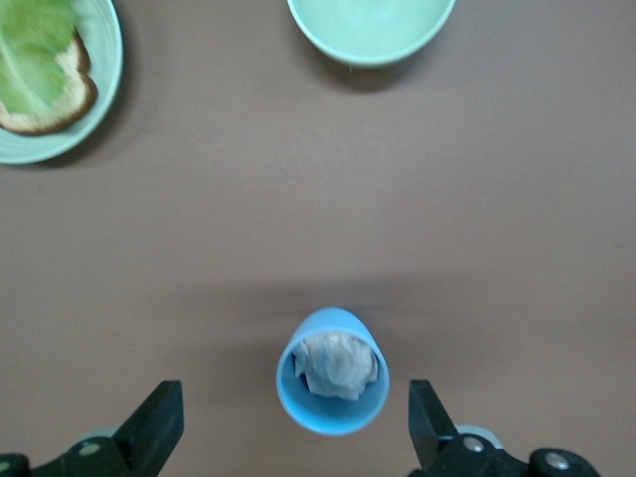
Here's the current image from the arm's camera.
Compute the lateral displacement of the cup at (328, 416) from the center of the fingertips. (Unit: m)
Right: 0.016 m.
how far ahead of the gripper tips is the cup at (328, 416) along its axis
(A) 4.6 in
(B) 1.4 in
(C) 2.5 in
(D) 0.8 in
A
